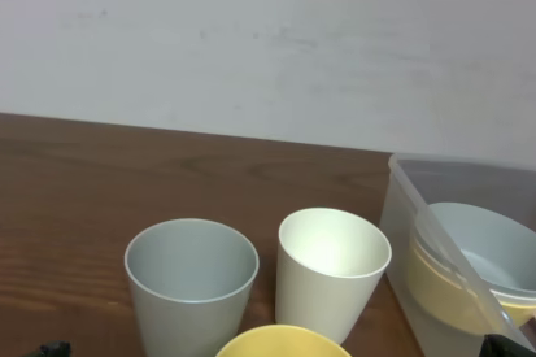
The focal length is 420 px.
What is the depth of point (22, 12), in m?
0.505
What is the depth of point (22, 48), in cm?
52.7
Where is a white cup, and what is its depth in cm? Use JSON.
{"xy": [334, 247], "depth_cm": 32.1}
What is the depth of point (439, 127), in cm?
60.6
